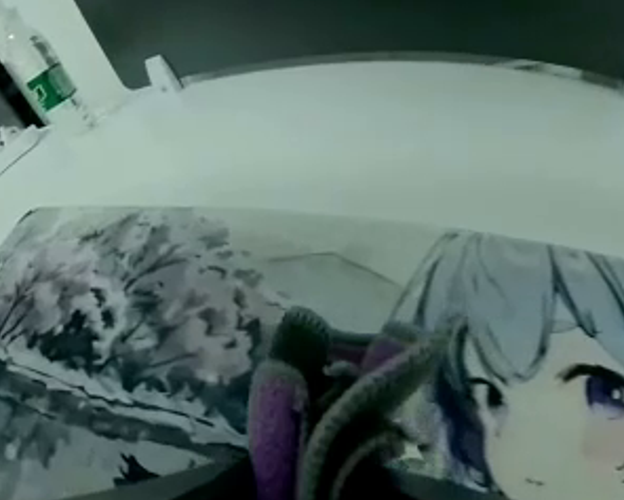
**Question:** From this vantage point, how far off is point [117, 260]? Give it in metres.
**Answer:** 0.21 metres.

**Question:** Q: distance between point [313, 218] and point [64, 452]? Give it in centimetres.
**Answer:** 20 centimetres.

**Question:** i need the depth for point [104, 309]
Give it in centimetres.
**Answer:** 18 centimetres.

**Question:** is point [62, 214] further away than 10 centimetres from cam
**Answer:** Yes.

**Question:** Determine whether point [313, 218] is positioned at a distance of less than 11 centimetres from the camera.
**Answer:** No.

